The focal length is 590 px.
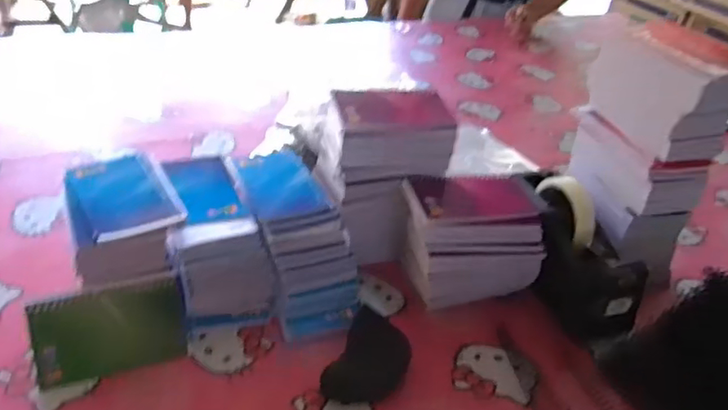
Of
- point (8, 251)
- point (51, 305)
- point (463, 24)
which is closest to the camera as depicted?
point (51, 305)

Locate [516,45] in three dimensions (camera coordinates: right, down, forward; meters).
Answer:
(0.361, -0.378, 1.398)

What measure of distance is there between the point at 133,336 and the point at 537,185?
47.8 centimetres

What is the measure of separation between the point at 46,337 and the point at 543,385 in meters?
0.469

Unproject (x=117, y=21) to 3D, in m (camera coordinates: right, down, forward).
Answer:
(-1.027, -0.762, 2.442)

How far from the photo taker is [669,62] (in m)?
0.589

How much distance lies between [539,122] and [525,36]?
1.408 ft

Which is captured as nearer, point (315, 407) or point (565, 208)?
point (315, 407)

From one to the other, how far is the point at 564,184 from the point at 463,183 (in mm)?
115

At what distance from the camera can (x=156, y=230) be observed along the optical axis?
1.832 ft

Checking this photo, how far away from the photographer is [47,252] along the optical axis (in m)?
0.668

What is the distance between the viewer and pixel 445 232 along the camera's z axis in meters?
0.620

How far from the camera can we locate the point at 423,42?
4.471 feet

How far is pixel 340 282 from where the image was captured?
0.637 m

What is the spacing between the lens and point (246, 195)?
666mm

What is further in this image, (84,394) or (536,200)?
(536,200)

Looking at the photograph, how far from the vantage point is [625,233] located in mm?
668

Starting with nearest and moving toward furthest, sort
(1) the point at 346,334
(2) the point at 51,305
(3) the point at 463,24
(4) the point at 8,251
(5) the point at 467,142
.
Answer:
(2) the point at 51,305 → (1) the point at 346,334 → (4) the point at 8,251 → (5) the point at 467,142 → (3) the point at 463,24

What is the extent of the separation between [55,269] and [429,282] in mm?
411

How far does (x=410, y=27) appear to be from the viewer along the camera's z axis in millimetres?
1466

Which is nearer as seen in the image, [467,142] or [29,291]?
[29,291]

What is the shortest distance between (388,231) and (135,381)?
31.5 centimetres

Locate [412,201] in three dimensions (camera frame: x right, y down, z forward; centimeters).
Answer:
(5.3, -0.4, 64.3)
